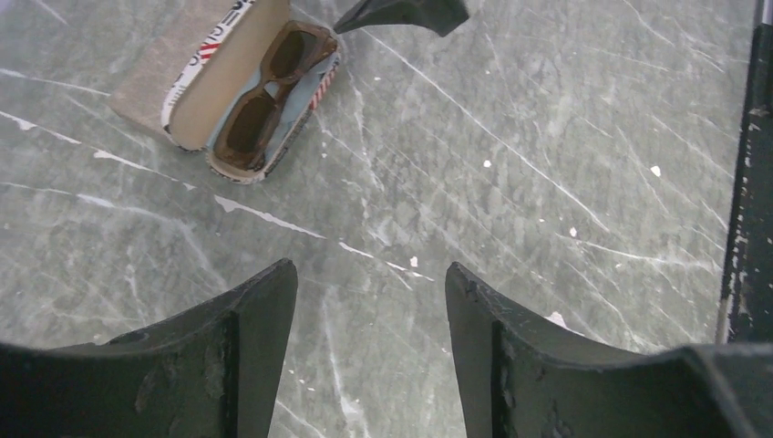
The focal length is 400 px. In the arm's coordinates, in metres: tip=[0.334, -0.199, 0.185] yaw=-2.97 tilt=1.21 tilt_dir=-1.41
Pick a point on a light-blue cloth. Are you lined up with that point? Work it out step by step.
Light-blue cloth: pixel (302, 93)
Spot straight below the gripper: (366, 312)
Gap right in the picture ~ -0.060 m
Gap up in the picture ~ 0.180 m
Picture right, in the arm's axes = (cos(yaw), sin(yaw)) = (cos(-2.97), sin(-2.97)) = (-0.985, -0.171)
Picture up, in the arm's axes = (-sin(yaw), cos(yaw)) = (0.171, -0.985)
Move = gap right * picture right + gap up * picture up = -0.060 * (-0.985, -0.171) + 0.180 * (0.171, -0.985) = (0.090, -0.167) m
New position = tip + move = (0.334, -0.199) + (0.090, -0.167) = (0.424, -0.366) m
Length of the move = sqrt(0.090**2 + (-0.167)**2) = 0.190 m
Lined up (within 0.02 m)? 0.190 >= 0.02, so no
